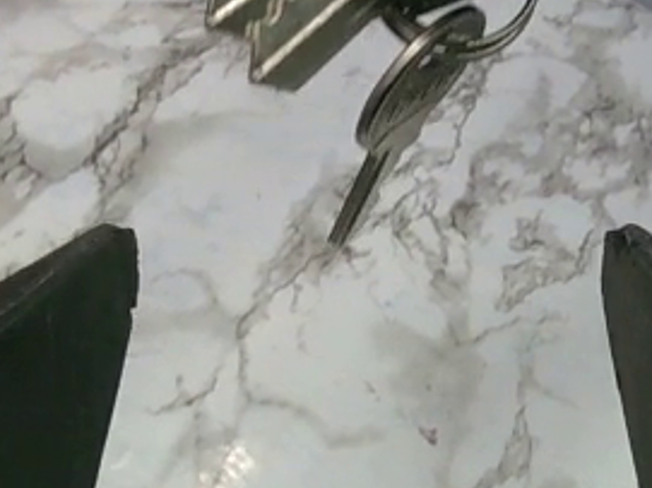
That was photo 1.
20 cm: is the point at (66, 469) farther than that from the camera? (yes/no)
no

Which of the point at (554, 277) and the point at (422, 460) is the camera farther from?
the point at (554, 277)

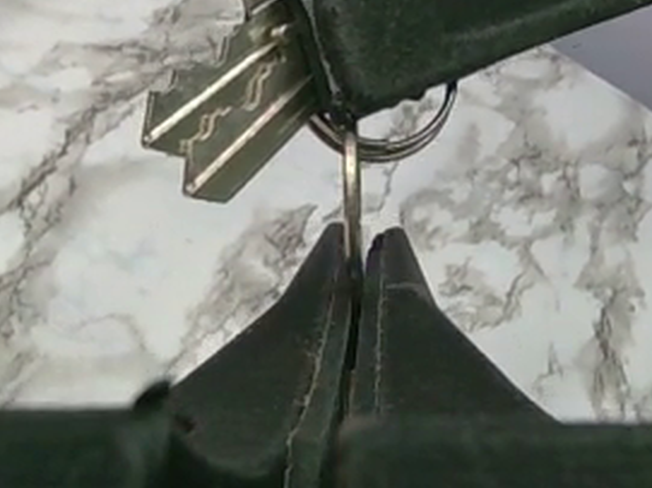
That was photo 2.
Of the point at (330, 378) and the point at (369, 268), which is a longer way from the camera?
the point at (369, 268)

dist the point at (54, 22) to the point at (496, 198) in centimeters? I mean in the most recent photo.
27.0 cm

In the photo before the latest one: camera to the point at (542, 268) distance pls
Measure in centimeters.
47.0 cm

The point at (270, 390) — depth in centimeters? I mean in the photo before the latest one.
38.8 cm

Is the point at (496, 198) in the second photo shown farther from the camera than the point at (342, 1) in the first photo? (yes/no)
yes

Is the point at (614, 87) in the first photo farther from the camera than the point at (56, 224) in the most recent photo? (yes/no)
yes

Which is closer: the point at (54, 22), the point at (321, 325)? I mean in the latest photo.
the point at (321, 325)

